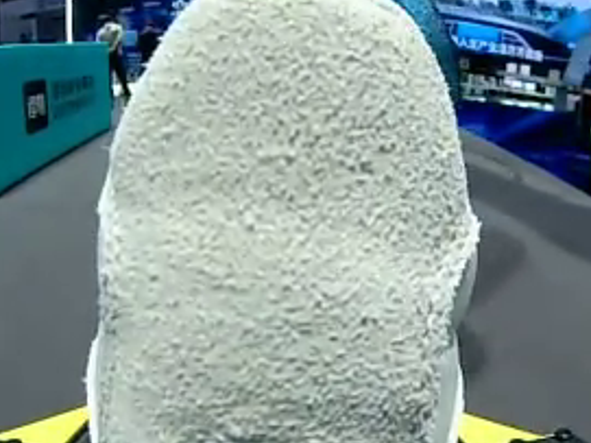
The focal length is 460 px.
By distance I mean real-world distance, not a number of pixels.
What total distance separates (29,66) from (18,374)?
1.242 feet

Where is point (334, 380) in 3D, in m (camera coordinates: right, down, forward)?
(0.005, 0.019, 0.052)

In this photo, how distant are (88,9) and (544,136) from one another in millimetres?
4919

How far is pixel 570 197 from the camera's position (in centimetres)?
42.7

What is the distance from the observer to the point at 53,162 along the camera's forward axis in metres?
0.487

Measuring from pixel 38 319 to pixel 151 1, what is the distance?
5.524 meters

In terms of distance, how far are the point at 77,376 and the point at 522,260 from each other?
10.39 inches

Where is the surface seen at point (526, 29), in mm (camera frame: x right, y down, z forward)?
(1402, -1185, 2387)

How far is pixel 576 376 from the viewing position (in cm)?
16.6

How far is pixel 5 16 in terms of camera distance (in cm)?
443.6

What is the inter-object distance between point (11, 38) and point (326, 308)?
6.115 metres

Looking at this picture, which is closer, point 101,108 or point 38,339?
point 38,339

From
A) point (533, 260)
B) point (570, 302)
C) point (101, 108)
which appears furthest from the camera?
point (101, 108)

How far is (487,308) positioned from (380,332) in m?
0.191

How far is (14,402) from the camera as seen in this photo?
0.460 feet

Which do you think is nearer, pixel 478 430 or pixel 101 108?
pixel 478 430

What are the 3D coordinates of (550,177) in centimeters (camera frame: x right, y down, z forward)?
(31.1, -5.7, 50.2)

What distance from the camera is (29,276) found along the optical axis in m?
0.234

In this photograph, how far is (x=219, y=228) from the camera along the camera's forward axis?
0.180 feet

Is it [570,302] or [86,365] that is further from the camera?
[570,302]

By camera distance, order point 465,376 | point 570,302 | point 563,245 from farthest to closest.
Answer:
point 563,245
point 570,302
point 465,376

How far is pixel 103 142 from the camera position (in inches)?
23.06

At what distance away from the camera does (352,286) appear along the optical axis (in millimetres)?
53
